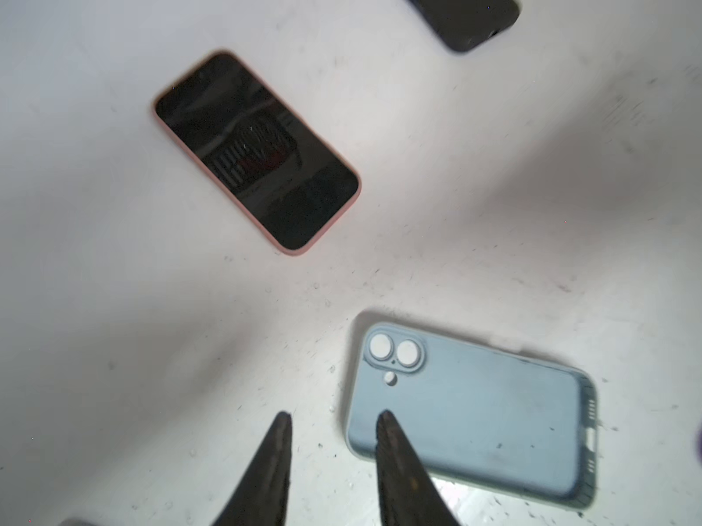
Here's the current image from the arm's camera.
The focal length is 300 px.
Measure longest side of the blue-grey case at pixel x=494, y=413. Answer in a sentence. A ruler laid along the blue-grey case at pixel x=494, y=413 would read about 152 millimeters.
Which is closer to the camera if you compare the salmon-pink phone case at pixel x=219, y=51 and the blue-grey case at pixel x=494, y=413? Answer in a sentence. The salmon-pink phone case at pixel x=219, y=51 and the blue-grey case at pixel x=494, y=413 differ in depth, and the closer of them is the blue-grey case.
